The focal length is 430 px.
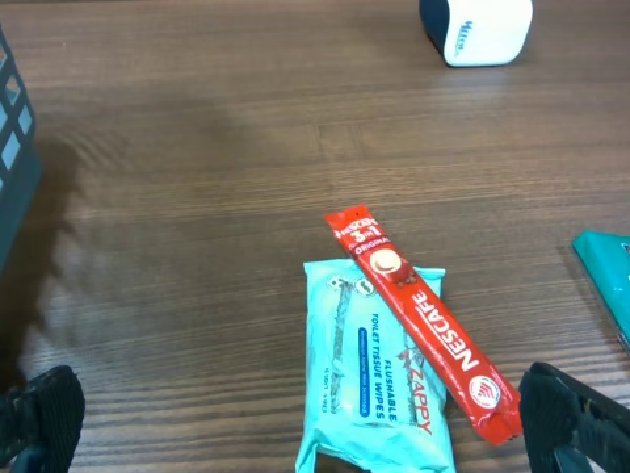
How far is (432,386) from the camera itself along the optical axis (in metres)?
0.21

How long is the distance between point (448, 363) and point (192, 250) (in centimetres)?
17.5

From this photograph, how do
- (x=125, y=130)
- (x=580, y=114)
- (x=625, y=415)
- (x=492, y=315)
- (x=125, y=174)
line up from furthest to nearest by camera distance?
(x=580, y=114), (x=125, y=130), (x=125, y=174), (x=492, y=315), (x=625, y=415)

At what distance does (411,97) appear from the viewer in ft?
1.37

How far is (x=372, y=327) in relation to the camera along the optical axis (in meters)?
0.23

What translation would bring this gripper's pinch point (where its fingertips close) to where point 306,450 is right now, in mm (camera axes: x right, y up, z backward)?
(0, -61, -94)

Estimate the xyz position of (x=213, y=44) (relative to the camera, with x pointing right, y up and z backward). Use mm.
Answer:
(-112, 211, -463)

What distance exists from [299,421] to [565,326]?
17.4 centimetres

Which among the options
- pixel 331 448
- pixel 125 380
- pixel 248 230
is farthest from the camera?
pixel 248 230

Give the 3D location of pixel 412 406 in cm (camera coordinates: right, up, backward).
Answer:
(4.5, -7.8, -19.7)

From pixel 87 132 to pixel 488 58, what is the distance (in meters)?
0.40

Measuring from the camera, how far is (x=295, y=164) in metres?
0.35

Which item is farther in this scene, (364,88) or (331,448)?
(364,88)

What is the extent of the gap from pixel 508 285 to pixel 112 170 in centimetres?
30.3

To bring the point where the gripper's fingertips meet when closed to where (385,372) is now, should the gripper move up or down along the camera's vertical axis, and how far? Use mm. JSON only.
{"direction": "down", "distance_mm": 32}

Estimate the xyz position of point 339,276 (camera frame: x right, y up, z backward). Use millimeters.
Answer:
(14, -23, -248)

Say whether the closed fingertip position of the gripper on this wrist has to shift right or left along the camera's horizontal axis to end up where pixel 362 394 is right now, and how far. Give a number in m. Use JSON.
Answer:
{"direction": "right", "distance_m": 0.026}

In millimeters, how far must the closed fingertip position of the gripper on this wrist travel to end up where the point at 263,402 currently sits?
144

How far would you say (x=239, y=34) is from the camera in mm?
479

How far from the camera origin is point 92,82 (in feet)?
1.33

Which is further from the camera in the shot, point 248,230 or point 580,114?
point 580,114

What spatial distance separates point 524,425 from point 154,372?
197 mm

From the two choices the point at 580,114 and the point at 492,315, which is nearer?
the point at 492,315

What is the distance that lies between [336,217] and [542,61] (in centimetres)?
36.4

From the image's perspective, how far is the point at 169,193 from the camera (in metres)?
0.32

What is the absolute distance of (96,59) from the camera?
0.43m

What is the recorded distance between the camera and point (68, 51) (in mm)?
441
